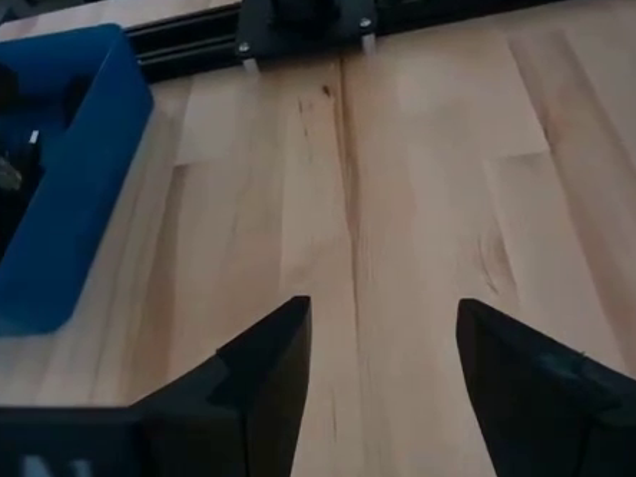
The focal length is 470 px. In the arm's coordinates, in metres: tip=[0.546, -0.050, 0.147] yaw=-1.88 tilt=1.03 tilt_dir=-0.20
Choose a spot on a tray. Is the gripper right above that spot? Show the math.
Tray: at (60, 227)
Where the gripper would land: (433, 469)
Error right in the image ≈ -0.223 m
Error up in the image ≈ 0.145 m
Image right, in the arm's axes = (cos(yaw), sin(yaw)) = (cos(-1.88), sin(-1.88)) = (-0.304, -0.953)
Image up, in the arm's axes = (-sin(yaw), cos(yaw)) = (0.953, -0.304)
Move = error right * image right + error up * image up = -0.223 * (-0.304, -0.953) + 0.145 * (0.953, -0.304) = (0.206, 0.168) m
Target = tip + move = (0.546, -0.050) + (0.206, 0.168) = (0.752, 0.118) m
Length of the move = sqrt(0.206^2 + 0.168^2) = 0.266 m
Lined up (within 0.02 m)? 0.266 >= 0.02, so no
